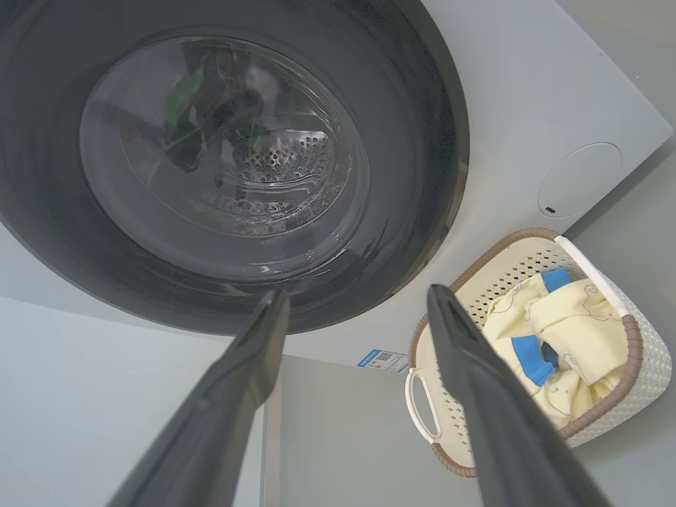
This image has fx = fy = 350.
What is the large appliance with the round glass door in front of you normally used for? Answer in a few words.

Washing clothes

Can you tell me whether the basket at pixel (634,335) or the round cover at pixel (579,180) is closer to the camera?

Looks like the basket.

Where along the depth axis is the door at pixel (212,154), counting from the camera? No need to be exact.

It's roughly 16 in from the lens.

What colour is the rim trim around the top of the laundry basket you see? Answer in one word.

Brown

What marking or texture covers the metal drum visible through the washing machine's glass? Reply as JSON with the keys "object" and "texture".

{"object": "metal drum", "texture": "small round holes"}

